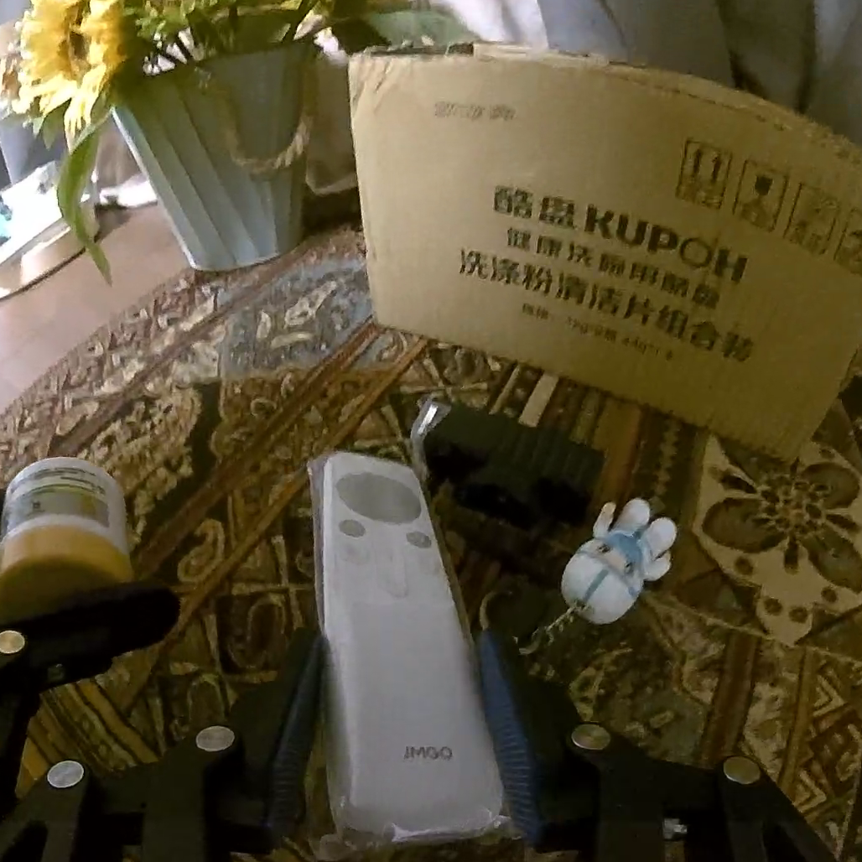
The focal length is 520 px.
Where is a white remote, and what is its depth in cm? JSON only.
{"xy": [412, 767], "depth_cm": 8.7}
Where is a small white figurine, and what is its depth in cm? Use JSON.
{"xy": [608, 571], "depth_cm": 14.7}
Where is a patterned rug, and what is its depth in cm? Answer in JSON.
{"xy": [822, 631], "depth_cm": 14.7}
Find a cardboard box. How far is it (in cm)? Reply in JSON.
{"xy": [668, 241], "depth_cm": 15.3}
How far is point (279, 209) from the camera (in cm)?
30.8
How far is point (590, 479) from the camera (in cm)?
16.8
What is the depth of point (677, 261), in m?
0.16
